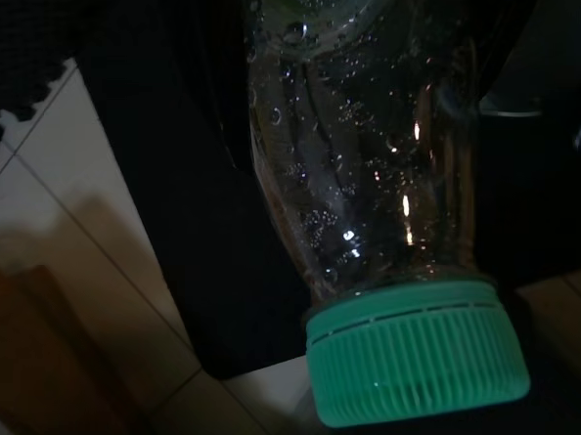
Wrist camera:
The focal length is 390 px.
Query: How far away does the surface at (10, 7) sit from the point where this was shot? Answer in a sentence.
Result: The distance from the camera to the surface at (10, 7) is 0.668 m.
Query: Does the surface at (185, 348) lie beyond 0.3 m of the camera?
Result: yes
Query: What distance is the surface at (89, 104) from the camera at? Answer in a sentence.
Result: The surface at (89, 104) sits 0.771 m from the camera.
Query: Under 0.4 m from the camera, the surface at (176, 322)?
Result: no
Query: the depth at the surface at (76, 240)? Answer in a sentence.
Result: The distance between the lens and the surface at (76, 240) is 0.816 m.
